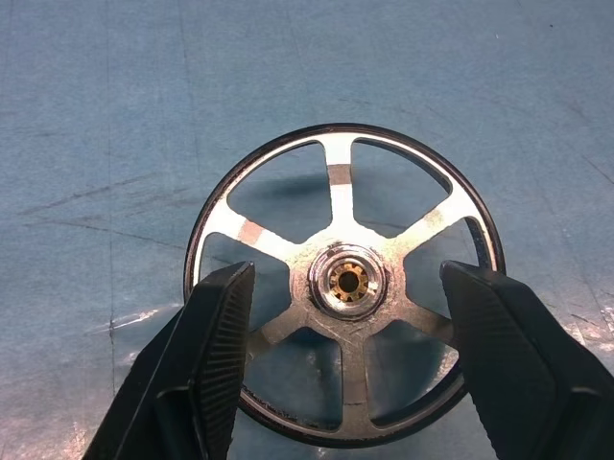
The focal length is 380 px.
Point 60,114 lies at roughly 0.143 m from the camera.
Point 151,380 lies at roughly 0.062 m from the camera.
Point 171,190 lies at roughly 0.135 m from the camera.
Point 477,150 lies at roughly 0.150 m from the camera.
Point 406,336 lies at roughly 0.120 m from the camera.
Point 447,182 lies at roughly 0.101 m from the camera.
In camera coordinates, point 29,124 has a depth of 0.140 m.
